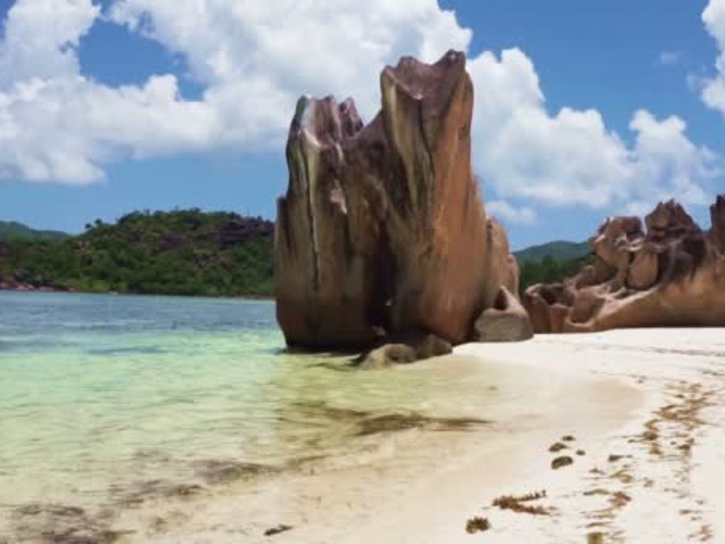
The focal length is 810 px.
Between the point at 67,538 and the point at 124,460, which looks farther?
the point at 124,460

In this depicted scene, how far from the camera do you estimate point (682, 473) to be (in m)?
5.11

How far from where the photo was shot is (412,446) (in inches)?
280

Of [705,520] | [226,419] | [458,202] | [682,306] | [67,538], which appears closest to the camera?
[705,520]

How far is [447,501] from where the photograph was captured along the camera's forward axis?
507 centimetres

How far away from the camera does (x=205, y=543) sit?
451 cm

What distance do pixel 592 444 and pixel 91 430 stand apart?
4.75 m

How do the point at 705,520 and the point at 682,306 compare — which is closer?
the point at 705,520

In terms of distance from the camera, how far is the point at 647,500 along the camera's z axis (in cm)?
451

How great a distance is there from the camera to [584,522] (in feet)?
13.8

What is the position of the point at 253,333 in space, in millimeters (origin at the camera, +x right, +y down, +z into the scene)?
(-3991, 2250, 30255)

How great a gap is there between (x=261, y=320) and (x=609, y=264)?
861 inches

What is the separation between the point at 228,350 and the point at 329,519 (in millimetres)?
15940

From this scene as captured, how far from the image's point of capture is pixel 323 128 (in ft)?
69.0

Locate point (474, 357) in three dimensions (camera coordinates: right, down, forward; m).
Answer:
(2.23, 1.69, 16.13)

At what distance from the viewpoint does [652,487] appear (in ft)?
15.7

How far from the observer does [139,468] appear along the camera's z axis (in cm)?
638

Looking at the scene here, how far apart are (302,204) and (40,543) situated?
625 inches

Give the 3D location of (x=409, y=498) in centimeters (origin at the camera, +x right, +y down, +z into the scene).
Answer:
(30, 146, 526)

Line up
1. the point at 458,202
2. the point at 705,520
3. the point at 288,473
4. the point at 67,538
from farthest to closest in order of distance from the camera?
the point at 458,202 > the point at 288,473 > the point at 67,538 > the point at 705,520

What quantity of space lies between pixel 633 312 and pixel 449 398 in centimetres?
1559

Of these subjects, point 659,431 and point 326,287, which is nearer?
point 659,431

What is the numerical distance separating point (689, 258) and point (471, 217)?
8.58 m
